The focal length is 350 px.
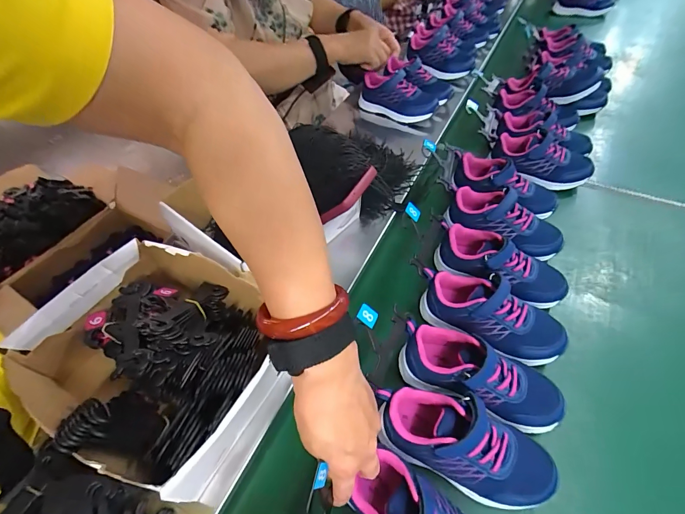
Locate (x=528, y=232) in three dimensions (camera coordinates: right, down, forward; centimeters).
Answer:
(26.8, -3.5, 50.5)

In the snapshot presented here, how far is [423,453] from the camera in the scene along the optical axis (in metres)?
0.33

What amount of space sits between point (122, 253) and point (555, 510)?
0.54 m

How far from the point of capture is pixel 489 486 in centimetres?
32.4

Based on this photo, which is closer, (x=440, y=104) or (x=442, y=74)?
(x=440, y=104)

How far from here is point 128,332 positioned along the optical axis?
379 mm

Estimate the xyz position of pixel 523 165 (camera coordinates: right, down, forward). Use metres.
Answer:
(0.311, -0.156, 0.600)

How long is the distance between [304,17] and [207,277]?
0.65 meters

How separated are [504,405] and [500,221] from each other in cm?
25.9

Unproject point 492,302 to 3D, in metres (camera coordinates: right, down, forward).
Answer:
(0.171, 0.052, 0.399)

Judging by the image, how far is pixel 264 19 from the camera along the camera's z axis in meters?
0.67

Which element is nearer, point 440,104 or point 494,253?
point 494,253

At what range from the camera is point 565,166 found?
595 mm

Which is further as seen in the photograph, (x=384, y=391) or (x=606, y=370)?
(x=606, y=370)

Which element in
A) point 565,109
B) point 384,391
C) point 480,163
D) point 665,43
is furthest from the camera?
point 665,43

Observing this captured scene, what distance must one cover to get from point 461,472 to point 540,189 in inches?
17.69

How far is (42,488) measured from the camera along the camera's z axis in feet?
1.05

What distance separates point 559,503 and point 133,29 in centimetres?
51.6

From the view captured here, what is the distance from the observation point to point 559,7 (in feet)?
3.70

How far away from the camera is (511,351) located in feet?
1.35

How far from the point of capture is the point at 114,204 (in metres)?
1.33

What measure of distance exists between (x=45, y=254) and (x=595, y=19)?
6.369ft

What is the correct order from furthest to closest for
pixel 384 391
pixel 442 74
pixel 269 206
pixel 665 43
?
pixel 665 43 → pixel 442 74 → pixel 384 391 → pixel 269 206
